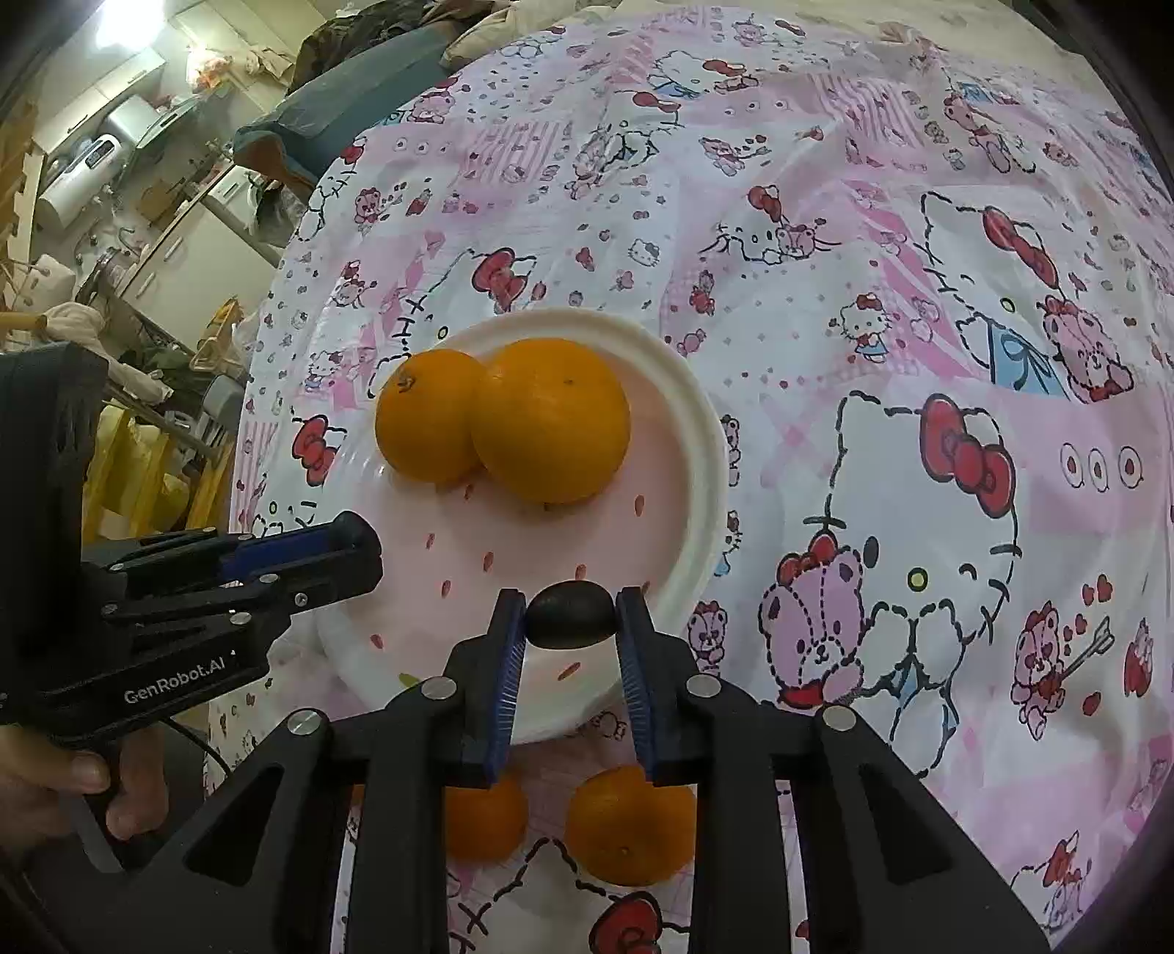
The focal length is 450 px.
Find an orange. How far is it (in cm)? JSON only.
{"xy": [552, 419], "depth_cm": 15.4}
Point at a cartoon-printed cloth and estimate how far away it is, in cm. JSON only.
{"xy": [902, 260], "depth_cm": 15.1}
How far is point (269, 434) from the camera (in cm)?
33.9
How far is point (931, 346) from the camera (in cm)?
13.0
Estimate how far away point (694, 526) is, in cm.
14.5
